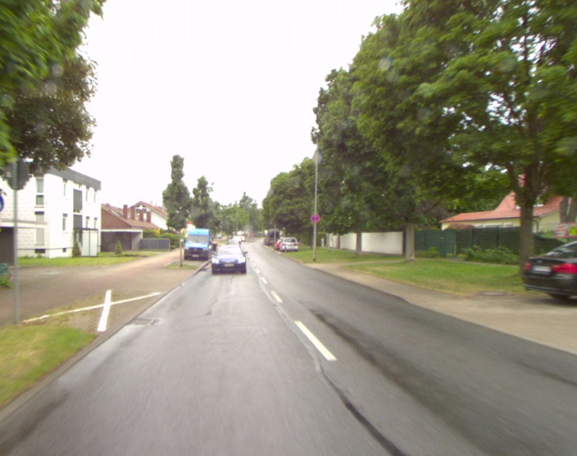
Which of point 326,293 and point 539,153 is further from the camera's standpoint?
point 326,293

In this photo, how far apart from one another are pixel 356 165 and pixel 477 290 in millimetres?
9633

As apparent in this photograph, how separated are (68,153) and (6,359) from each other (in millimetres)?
12850

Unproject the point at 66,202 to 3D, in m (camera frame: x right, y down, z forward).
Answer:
(-17.81, -2.06, 33.47)

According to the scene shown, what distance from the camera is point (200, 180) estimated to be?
42.6m

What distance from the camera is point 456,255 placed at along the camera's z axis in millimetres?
30497

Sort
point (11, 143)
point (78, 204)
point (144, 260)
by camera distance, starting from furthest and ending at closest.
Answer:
point (78, 204)
point (144, 260)
point (11, 143)

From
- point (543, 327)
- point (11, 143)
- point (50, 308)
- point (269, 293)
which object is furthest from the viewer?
point (269, 293)

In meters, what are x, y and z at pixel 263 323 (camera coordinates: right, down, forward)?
(-0.62, 2.05, 9.68)

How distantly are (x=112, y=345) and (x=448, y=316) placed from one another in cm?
735

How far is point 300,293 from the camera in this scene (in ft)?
52.1

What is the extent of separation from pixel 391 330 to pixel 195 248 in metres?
27.8

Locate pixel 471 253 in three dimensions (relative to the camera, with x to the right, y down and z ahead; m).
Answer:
(9.62, 1.47, 27.28)

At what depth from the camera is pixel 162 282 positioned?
18404mm

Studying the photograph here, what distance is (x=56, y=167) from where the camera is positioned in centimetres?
1386

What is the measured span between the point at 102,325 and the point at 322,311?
5395 millimetres

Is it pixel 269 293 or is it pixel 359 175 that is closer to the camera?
pixel 269 293

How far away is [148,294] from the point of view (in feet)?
47.1

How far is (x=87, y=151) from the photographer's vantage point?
16562 mm

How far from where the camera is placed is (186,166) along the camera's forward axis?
27585 millimetres

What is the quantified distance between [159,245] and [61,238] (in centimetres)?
1823

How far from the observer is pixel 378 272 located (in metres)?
23.0

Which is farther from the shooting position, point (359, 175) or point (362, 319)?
point (359, 175)
